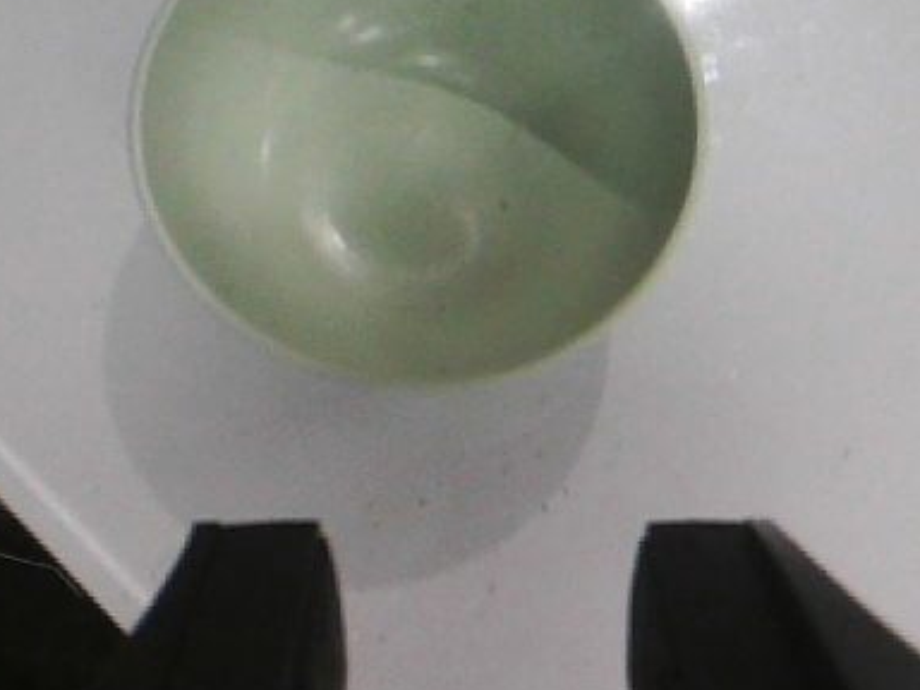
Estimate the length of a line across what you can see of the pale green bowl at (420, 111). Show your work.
Real span ≈ 13.1 cm
Edges: (135, 129), (695, 129)
Span in the image = 695 − 135 = 560 px
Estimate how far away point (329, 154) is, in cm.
32.9
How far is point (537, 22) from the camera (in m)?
0.311
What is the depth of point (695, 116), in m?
0.273
